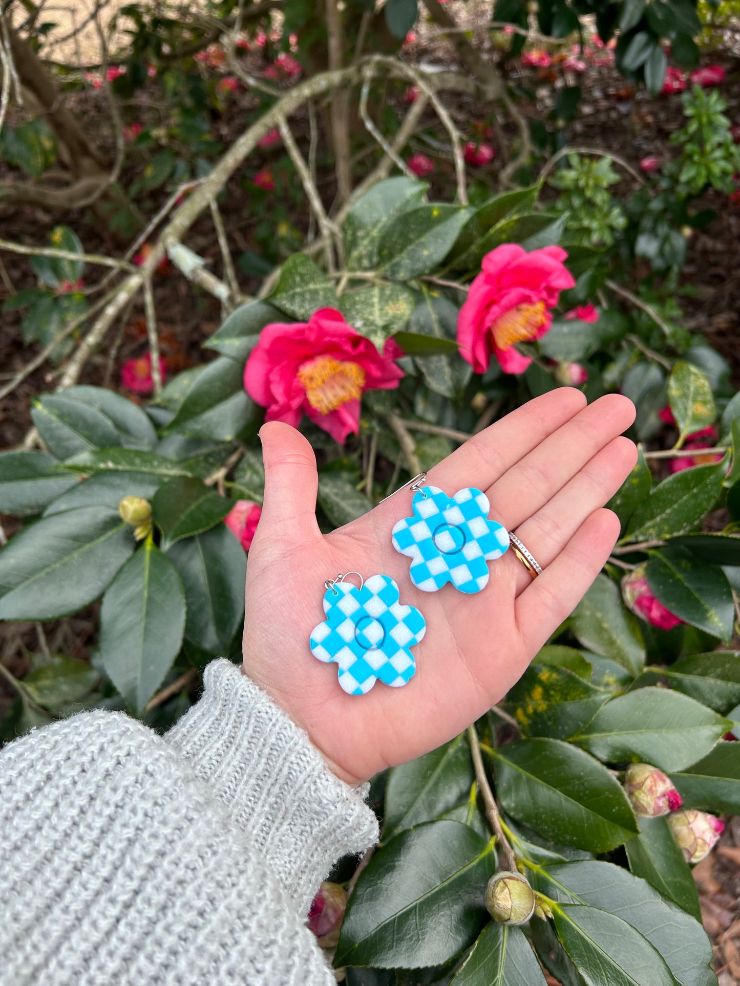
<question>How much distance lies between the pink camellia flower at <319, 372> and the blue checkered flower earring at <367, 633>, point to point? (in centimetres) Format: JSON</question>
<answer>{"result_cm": 12.5}</answer>
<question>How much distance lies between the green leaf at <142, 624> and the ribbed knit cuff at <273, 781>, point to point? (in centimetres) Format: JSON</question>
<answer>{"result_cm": 9.2}</answer>
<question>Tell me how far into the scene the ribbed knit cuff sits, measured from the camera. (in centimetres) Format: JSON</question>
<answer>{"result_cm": 32.7}</answer>
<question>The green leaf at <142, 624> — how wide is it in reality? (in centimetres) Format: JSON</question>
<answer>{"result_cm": 3.7}</answer>
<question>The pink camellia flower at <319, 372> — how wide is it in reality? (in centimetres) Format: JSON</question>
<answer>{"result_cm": 7.6}</answer>
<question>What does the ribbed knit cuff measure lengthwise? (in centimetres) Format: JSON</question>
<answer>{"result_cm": 9.2}</answer>
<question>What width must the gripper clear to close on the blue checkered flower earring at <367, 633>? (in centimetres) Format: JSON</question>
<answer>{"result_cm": 5.2}</answer>
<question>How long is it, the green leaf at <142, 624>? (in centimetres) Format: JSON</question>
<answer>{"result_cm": 7.5}</answer>
